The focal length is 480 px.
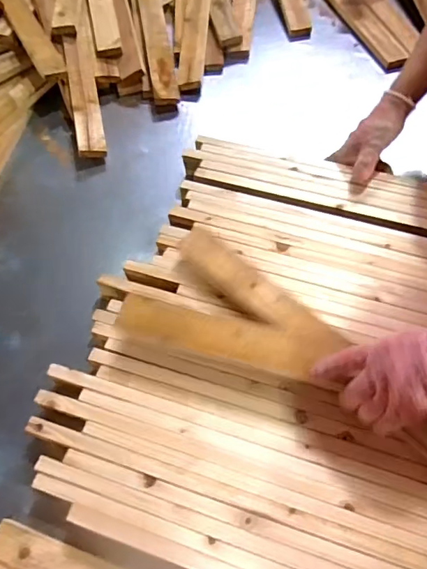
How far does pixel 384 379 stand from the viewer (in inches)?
19.92

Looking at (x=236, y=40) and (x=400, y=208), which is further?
(x=236, y=40)

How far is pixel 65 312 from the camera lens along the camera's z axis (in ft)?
2.409

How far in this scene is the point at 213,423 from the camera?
578 millimetres

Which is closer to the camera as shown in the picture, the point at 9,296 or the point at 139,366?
the point at 139,366

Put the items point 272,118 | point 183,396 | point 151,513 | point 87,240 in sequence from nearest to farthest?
point 151,513, point 183,396, point 87,240, point 272,118

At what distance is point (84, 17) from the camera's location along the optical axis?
0.947 meters

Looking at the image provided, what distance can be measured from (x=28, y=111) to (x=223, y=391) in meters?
0.658

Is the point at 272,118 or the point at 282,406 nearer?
the point at 282,406

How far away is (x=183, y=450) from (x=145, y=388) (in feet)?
0.292

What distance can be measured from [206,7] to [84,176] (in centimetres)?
44.5

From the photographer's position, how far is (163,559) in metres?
0.518

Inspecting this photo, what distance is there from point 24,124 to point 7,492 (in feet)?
2.083

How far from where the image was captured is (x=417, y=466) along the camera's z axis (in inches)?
21.07

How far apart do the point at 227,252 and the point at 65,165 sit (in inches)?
15.02

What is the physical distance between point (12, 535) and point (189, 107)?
0.736 metres

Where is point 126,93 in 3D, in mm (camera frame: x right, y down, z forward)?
(-168, -370, 929)

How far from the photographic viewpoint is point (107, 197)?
828 millimetres

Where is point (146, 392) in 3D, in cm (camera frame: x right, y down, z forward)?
(-8.3, 13.4, 60.4)

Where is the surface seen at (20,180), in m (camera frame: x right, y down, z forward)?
(-0.336, -0.182, 0.842)

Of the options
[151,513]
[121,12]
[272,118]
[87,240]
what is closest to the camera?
[151,513]

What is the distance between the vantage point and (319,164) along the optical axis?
762 mm

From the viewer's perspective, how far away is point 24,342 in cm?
71.0
